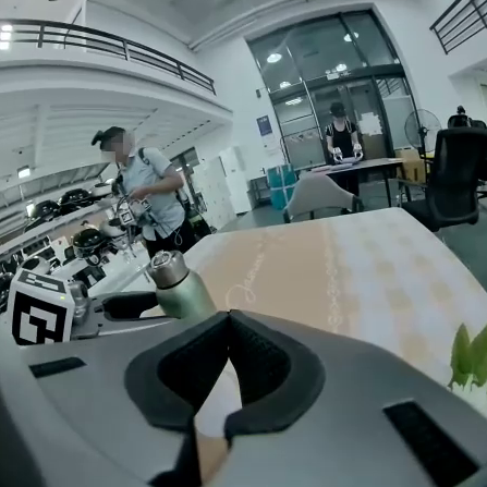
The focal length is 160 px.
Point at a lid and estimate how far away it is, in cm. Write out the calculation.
Location: (169, 269)
Endpoints: (151, 276), (183, 260)
Apparent size = √((183 − 151)² + (276 − 260)²) = 36 px
Actual size ≈ 4.7 cm
Depth = focal length × actual size ÷ apparent size = 160 × 4.7 ÷ 36 = 20.9 cm
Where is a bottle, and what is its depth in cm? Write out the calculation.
Location: (183, 296)
Endpoints: (157, 297), (200, 276)
Apparent size = √((200 − 157)² + (297 − 276)²) = 48 px
Actual size ≈ 6.6 cm
Depth = focal length × actual size ÷ apparent size = 160 × 6.6 ÷ 48 = 22.0 cm
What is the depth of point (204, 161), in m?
4.204
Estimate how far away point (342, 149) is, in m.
1.701
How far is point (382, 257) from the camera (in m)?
0.230
